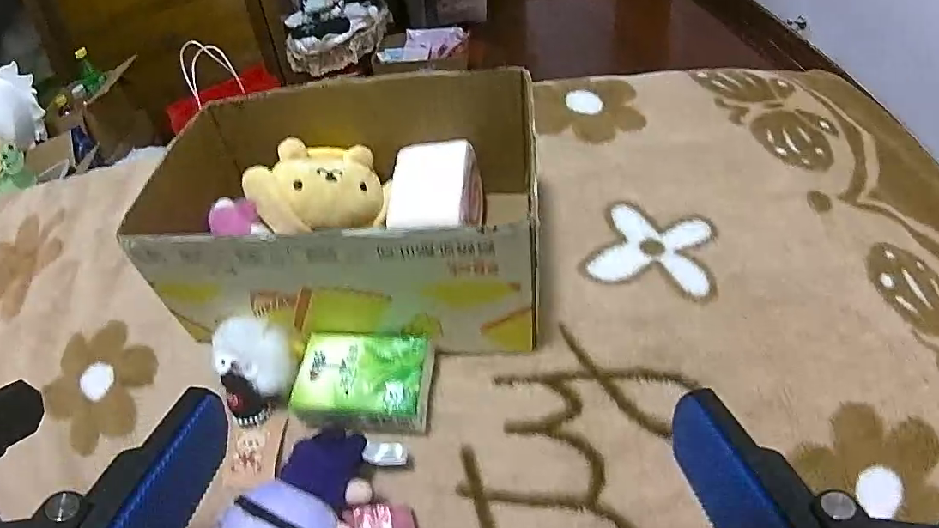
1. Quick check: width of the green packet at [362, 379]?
Around 76 millimeters across.
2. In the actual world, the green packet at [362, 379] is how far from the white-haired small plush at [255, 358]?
Roughly 68 millimeters in a straight line.
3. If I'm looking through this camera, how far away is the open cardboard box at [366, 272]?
It's roughly 262 millimeters from the lens.
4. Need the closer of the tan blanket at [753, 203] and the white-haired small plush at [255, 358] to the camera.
The nearer one is the white-haired small plush.
